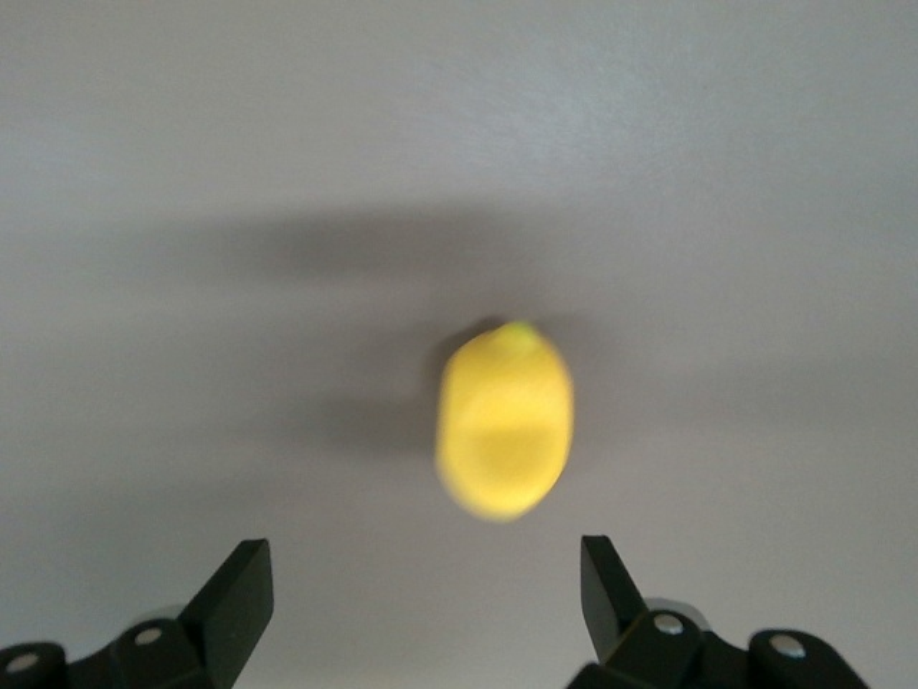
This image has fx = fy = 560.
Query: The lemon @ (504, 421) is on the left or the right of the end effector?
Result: right
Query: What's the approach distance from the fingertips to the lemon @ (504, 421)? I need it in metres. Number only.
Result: 0.071
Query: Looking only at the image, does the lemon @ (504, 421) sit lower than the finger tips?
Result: no
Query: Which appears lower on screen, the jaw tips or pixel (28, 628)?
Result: pixel (28, 628)
